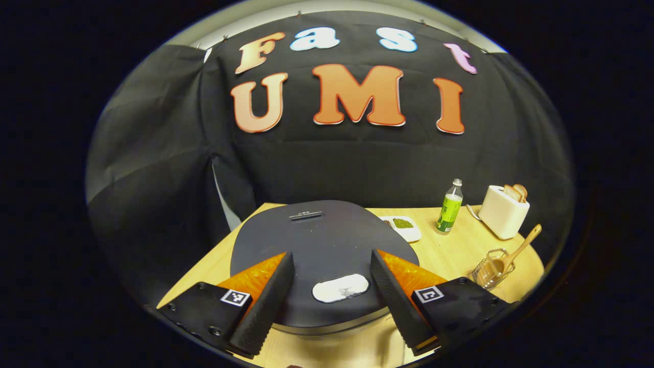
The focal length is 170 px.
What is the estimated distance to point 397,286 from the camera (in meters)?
0.079

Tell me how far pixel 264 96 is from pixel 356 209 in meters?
0.692

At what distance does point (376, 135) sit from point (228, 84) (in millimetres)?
830

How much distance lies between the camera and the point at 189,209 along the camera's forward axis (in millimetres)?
641

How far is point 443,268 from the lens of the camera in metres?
0.290

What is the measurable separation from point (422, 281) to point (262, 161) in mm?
787

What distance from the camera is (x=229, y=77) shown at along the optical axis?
0.572m

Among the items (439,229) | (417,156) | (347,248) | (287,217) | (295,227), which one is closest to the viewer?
(347,248)

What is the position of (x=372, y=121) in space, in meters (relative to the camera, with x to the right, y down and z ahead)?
(0.173, -0.286, 0.569)

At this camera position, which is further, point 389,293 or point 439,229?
point 439,229

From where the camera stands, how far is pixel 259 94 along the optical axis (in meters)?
0.593

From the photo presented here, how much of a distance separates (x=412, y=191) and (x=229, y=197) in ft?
3.391

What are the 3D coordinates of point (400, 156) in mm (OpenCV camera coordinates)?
(293, -139, 600)

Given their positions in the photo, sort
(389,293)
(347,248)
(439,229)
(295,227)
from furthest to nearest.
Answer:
(439,229) > (295,227) > (347,248) > (389,293)

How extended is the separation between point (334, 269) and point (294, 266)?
0.039 meters

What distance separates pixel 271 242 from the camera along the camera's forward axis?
17.6cm

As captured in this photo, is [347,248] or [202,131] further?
[202,131]

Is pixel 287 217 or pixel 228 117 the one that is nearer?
pixel 287 217

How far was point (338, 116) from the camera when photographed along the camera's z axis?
1.906 feet

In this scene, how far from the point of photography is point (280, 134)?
657mm

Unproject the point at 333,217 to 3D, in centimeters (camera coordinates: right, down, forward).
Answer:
(0.9, 5.0, 22.9)

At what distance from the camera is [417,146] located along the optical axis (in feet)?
1.876

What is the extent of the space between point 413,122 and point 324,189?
50.0cm
